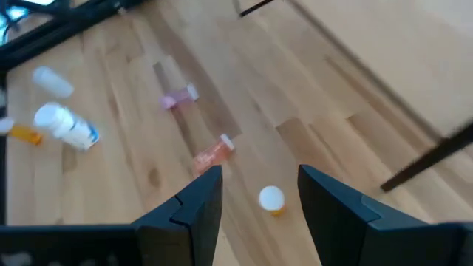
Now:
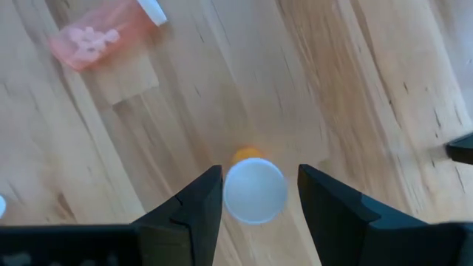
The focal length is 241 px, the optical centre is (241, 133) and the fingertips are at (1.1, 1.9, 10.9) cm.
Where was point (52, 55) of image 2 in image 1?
[188, 167]
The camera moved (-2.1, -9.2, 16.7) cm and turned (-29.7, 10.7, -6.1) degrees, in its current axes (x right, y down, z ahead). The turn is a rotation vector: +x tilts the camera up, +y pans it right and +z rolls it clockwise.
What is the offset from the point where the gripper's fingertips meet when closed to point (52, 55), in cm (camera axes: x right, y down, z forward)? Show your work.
Match in image 1: (188, 167)
Lens distortion: small
With the camera's turn undone = (188, 167) rotated by (29.7, -10.7, 6.1) degrees = (135, 25)
Shift in x = 135 − 52 = 83 px
Pixels from centre = 135 − 241 = -106 px
Depth = (focal length × move right − pixels from centre × move ahead) / shift = (241 × (-2.1) − (-106) × 16.7) / 83 = (-506.1 − (-1770.2)) / 83 = 1264.1 / 83 = 15.2 cm
Right of the camera ≈ -12.2 cm
Down from the camera ≈ -5.0 cm
From the fingertips = (right, down, depth) − fingertips = (-12.2, -5.0, 15.2) − (1.1, 1.9, 10.9) = (-13.3, -6.9, 4.3) cm
Is that point where the fingertips would close? no
